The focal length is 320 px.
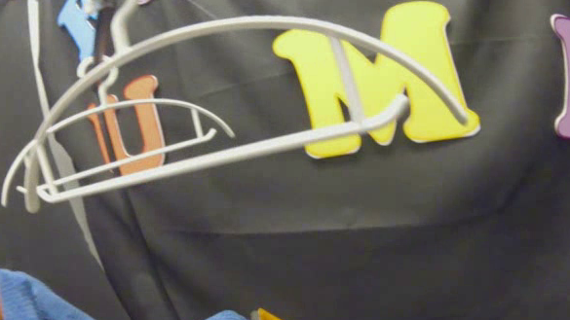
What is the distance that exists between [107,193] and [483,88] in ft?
3.574

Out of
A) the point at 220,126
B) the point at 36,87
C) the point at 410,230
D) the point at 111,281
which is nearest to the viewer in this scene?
the point at 410,230

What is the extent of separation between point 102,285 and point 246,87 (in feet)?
2.958

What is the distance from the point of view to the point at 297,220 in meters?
0.698

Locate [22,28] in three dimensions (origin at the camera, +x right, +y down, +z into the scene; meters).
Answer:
(-0.944, -0.619, 0.759)

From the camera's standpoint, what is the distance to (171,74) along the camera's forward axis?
2.394 ft

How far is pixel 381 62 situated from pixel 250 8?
1.052 feet

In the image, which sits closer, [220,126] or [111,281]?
[220,126]

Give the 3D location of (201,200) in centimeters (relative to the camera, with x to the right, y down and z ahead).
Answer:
(-21.5, 11.8, 77.6)

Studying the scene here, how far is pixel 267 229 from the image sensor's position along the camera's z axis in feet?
2.395

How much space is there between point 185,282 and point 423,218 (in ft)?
2.341

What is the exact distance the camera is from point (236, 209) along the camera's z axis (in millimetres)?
746

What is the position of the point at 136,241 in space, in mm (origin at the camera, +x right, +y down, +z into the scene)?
(-478, 296, 896)

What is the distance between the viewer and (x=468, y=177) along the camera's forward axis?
1.804 ft

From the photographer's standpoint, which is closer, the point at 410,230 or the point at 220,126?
the point at 410,230

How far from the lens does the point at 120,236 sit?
914 millimetres

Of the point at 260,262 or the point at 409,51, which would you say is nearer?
the point at 409,51

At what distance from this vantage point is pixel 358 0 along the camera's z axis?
1.815ft

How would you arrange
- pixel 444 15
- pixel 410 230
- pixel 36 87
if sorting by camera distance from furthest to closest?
pixel 36 87
pixel 410 230
pixel 444 15

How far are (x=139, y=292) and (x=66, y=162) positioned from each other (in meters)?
0.590

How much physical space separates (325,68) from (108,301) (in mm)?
1079

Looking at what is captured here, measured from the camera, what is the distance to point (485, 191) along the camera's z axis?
54.4cm

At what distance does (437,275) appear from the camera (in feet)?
2.037
